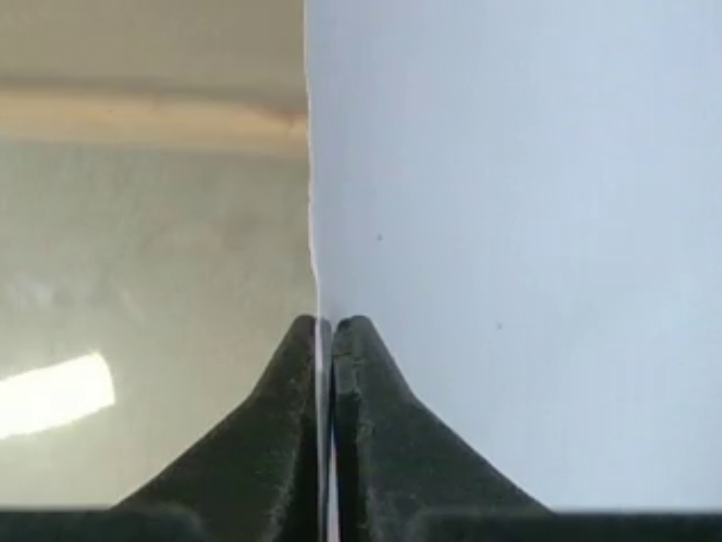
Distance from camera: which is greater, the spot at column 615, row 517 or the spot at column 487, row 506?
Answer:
the spot at column 487, row 506
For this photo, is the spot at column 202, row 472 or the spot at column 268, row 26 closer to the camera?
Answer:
The spot at column 202, row 472 sits closer.
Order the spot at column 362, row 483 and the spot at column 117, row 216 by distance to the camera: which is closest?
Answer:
It looks like the spot at column 362, row 483 is nearer.
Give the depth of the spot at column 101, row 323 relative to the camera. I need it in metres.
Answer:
Depth: 0.472m.
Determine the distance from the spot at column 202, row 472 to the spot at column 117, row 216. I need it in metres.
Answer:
About 0.402m.
